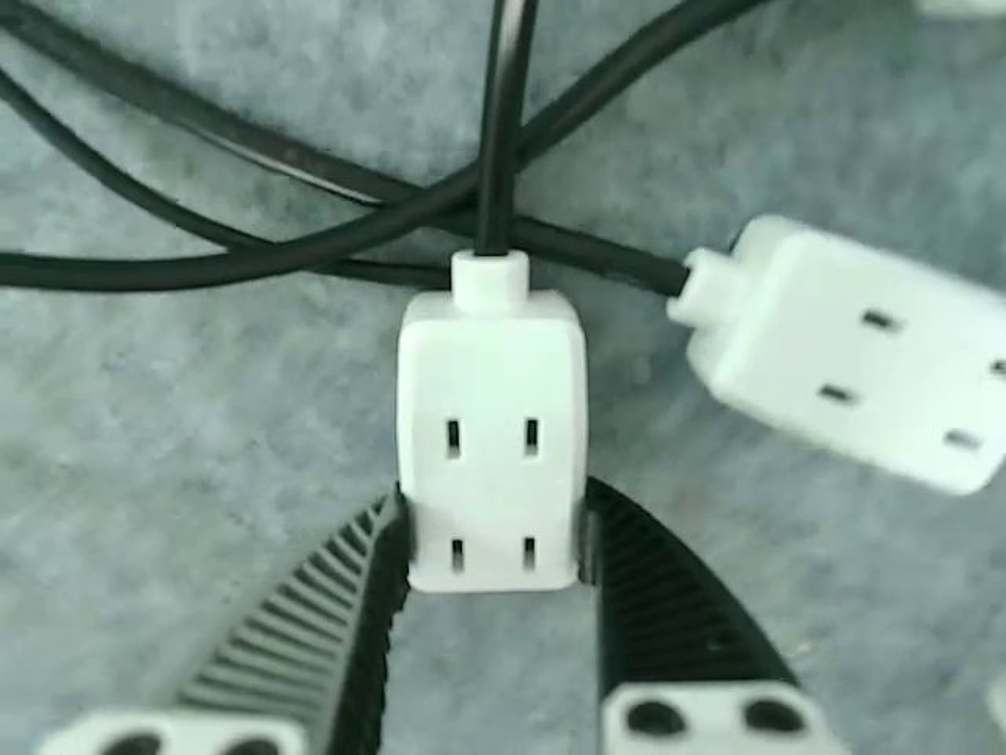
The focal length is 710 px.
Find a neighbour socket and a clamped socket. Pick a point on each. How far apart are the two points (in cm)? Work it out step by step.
Neighbour socket: at (857, 370), depth ≈ 9.7 cm
Clamped socket: at (488, 441), depth ≈ 9.6 cm
Offset in the image plane ≈ 5.1 cm
Depth offset = 9.7 - 9.6 = 0.1 cm
Straight-line distance = √(offset in the image plane² + depth offset²) = √(5.1² + 0.1²) = 5.1 cm
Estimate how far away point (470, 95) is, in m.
0.100
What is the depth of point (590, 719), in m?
0.148
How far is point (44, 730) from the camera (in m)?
0.147
